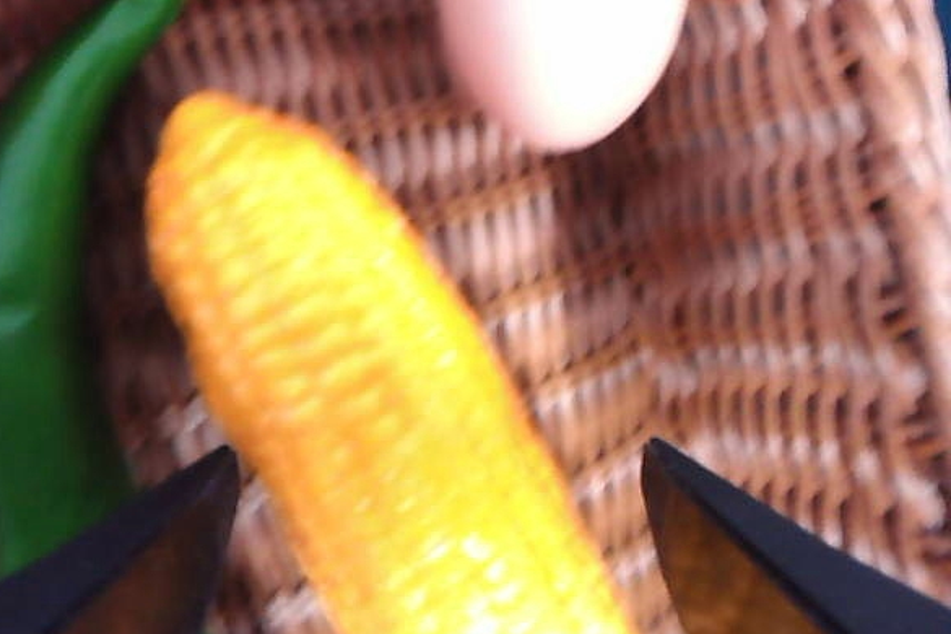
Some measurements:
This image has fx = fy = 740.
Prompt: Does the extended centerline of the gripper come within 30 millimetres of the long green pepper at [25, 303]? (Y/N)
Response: N.

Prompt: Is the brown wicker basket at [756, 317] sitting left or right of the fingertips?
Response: Right.

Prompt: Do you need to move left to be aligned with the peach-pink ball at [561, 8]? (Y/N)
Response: N.

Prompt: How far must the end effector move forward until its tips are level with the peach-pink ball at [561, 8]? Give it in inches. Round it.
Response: Approximately 1 inch.

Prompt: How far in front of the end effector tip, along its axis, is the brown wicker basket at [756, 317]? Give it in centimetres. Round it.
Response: Approximately 3 centimetres.

